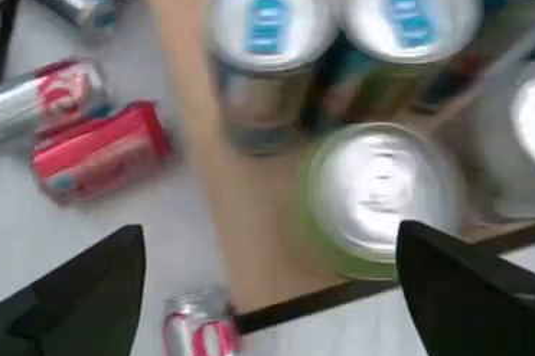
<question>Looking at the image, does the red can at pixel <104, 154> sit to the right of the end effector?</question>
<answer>No</answer>
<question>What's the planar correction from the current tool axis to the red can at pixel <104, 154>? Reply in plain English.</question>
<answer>It's 5 in to the left and 3 in down in the gripper's frame.</answer>
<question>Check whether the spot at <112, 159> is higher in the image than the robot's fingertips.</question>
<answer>Yes.</answer>
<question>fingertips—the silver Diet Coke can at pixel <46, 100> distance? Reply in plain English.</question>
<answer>Something like 14 in.</answer>
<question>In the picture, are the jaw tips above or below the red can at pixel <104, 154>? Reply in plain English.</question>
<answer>The jaw tips appear below the red can at pixel <104, 154> in the picture.</answer>
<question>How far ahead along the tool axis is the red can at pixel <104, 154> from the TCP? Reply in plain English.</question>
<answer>11 in.</answer>
